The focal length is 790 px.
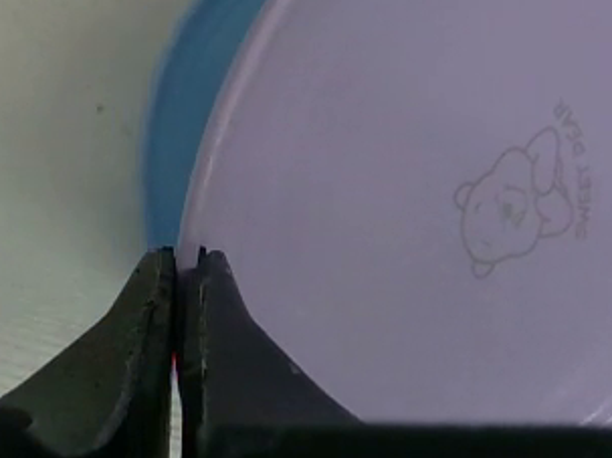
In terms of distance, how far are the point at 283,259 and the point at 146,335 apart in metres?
0.065

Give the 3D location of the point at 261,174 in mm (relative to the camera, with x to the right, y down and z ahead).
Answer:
(-9, -11, 152)

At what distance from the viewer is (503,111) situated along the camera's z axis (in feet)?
0.587

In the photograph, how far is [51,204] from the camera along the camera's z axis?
0.268 m

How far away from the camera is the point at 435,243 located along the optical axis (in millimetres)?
184

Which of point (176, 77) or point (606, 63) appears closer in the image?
point (606, 63)

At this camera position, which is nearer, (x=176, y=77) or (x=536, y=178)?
(x=536, y=178)

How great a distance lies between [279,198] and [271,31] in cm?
3.7

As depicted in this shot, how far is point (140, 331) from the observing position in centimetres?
10.2

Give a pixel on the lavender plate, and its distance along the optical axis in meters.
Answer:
(536,91), 0.181 meters

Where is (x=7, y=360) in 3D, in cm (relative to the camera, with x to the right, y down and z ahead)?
(-10.5, 4.6, 26.9)

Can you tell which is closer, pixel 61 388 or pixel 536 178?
pixel 61 388

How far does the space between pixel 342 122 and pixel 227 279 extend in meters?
0.047

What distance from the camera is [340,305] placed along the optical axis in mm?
176

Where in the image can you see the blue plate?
(198, 101)

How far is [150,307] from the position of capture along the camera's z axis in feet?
0.366

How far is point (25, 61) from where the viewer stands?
0.259m

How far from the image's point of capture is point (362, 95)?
15.8cm

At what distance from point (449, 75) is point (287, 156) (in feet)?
0.132
